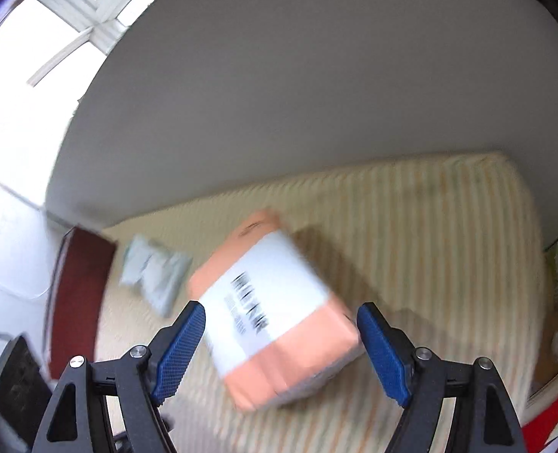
(1) Could you estimate how far the orange pack at <275, 315> is from the camera?
Solution: 11.0 cm
(2) Could you estimate how far the surface at <193, 369> is from the camera?
Solution: 17.3 cm
(3) Could you estimate how far the surface at <165, 382> is from the camera?
Solution: 6.0 cm
(4) Could you estimate how far the surface at <291, 111> is from the camera?
Solution: 13.9 cm
(5) Could you estimate how far the surface at <417, 112> is from the camera?
Solution: 11.4 cm
